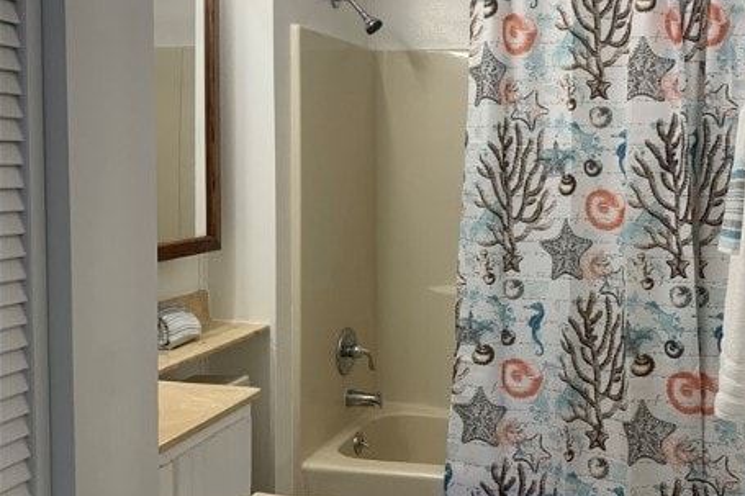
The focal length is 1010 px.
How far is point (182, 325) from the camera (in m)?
2.85
